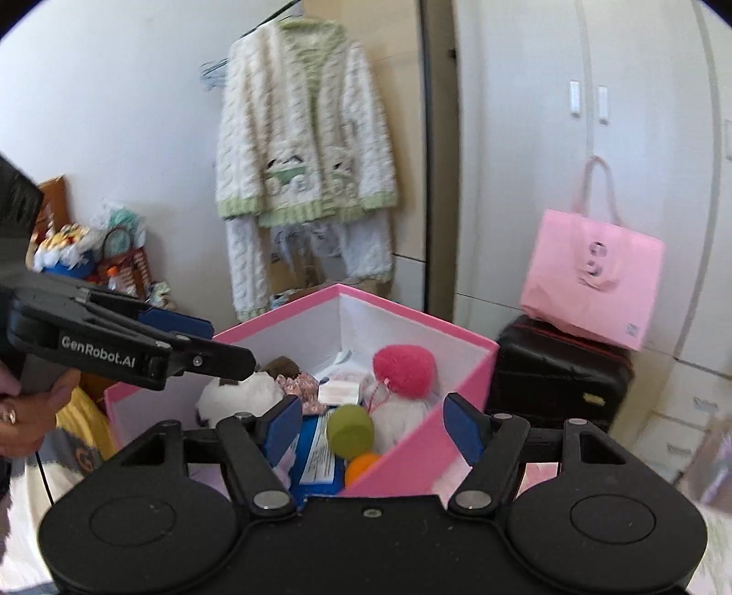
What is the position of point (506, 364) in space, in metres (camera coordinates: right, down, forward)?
(0.315, 0.092, 0.751)

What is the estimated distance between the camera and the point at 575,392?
0.65 m

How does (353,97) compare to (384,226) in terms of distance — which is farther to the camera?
(384,226)

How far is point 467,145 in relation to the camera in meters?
0.81

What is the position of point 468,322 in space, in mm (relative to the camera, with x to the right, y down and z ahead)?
(302, -6, 1032)

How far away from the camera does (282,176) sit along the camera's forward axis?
2.753 feet

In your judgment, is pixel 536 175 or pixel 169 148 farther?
pixel 169 148

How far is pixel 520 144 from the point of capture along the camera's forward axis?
2.356 feet

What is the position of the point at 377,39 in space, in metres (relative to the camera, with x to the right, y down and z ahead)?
(0.021, -1.002, 0.888)

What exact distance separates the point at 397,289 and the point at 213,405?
3.591 ft

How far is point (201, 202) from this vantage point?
4.146 ft

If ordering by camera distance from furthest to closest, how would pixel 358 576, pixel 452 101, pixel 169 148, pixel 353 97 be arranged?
pixel 169 148
pixel 452 101
pixel 353 97
pixel 358 576

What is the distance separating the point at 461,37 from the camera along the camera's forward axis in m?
0.66

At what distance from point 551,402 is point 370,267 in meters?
0.78

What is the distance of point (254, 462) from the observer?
0.218 ft

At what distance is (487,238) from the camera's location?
0.89 m

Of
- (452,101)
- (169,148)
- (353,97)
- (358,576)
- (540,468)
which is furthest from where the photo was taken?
(169,148)

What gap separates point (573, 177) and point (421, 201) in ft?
1.74

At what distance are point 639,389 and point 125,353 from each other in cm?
108.1

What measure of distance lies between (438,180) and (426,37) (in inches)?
22.26

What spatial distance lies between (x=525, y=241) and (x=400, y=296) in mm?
582

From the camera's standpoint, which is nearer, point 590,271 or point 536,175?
point 590,271

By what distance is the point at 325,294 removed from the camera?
0.39 metres
